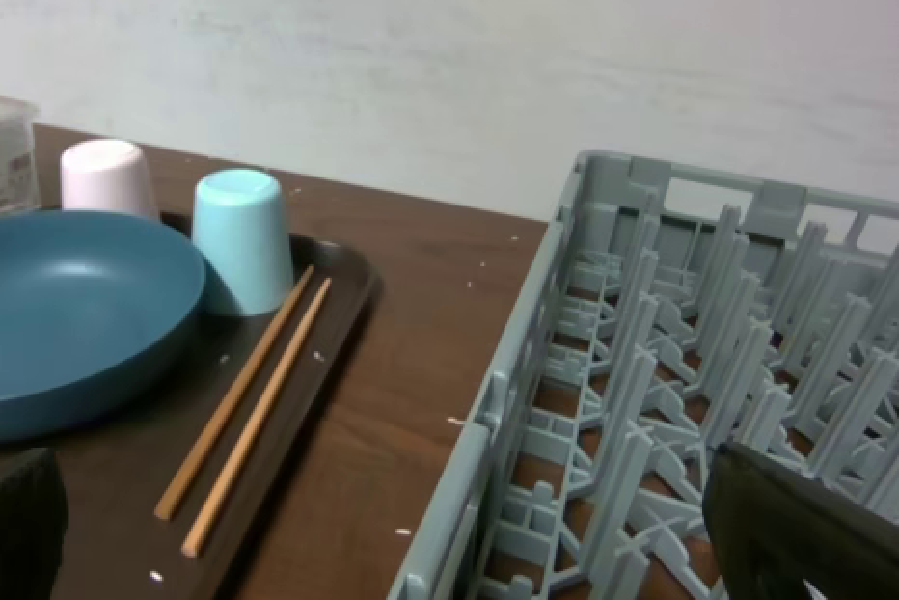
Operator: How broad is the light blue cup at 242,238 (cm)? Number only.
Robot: 6.1
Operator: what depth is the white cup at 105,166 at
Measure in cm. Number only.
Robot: 43.9
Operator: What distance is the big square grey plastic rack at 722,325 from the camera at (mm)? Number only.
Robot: 367
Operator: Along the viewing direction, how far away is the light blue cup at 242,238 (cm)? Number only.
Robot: 40.8
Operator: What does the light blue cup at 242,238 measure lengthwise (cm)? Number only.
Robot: 10.0
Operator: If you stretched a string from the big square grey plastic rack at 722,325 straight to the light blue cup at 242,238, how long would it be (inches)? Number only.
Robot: 11.8
